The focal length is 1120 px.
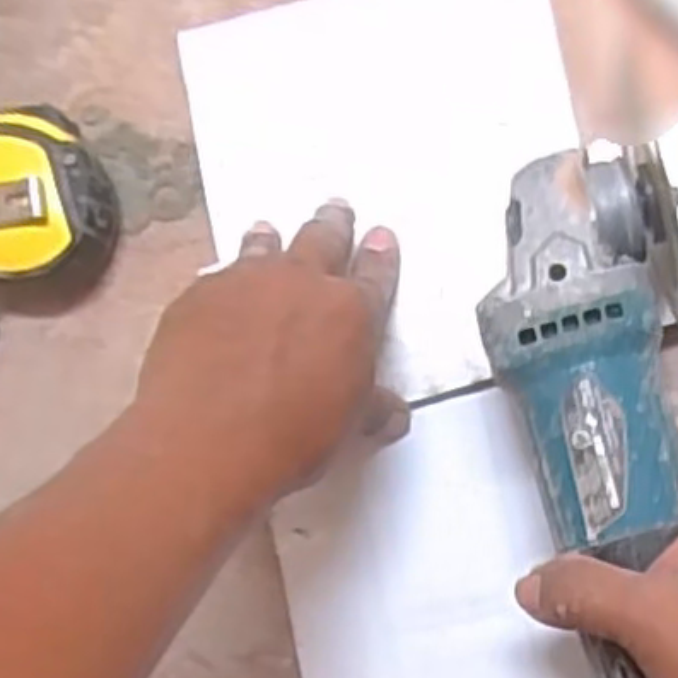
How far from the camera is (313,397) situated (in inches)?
15.66

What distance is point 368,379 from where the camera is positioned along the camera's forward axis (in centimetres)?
42.4

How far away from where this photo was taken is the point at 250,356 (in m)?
0.393

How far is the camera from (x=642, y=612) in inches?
13.66

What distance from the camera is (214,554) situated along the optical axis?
34.2cm

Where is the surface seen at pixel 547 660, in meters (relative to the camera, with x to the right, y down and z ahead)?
(0.088, 0.137, 0.460)

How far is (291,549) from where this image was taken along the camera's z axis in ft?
1.637

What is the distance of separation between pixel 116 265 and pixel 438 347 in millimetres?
161

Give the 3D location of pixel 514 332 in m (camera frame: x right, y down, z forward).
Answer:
(0.063, -0.002, 0.401)

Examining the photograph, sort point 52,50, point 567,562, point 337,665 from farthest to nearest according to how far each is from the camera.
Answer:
point 52,50 → point 337,665 → point 567,562

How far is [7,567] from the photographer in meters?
0.289

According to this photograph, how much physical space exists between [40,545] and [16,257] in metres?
0.255

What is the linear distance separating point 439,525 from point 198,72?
0.233 metres

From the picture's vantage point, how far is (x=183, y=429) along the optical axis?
35.9 centimetres

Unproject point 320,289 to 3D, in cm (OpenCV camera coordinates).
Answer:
(-0.6, -1.7, 42.6)

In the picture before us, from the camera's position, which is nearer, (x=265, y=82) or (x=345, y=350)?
(x=345, y=350)

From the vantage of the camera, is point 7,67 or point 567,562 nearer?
point 567,562

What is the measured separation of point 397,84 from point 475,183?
0.056 meters

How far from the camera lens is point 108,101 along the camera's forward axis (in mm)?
575

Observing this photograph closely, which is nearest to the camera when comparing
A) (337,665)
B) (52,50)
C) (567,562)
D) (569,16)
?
(567,562)

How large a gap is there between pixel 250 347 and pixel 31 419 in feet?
0.654

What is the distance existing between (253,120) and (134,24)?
8.8 cm
